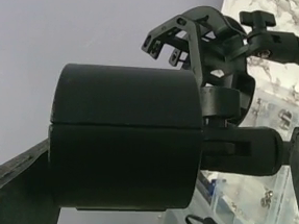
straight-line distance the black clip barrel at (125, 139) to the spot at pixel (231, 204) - 527 millimeters
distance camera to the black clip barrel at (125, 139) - 120 millimeters
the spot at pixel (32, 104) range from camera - 728 millimeters
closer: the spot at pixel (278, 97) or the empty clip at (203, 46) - the empty clip at (203, 46)
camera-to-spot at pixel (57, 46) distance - 703 millimeters
